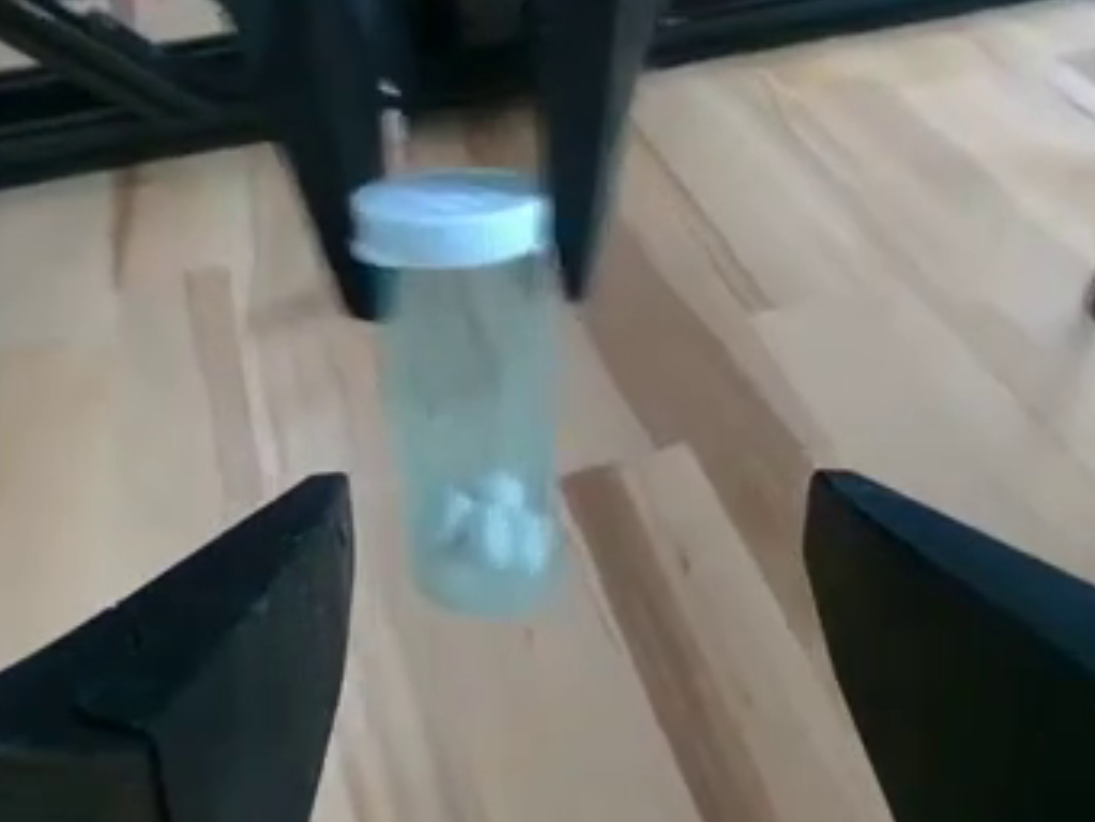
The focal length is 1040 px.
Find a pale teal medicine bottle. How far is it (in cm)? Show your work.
Location: (480, 447)
Endpoints: (444, 170), (497, 613)
Size in pixels = sqrt((497 - 444)^2 + (613 - 170)^2) = 446 px
Real size: about 6.6 cm
Depth = focal length * real size / size in pixels = 1040 * 6.6 / 446 = 15.4 cm
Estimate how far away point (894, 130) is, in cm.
46.3
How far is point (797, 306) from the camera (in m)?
0.381
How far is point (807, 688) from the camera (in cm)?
27.1
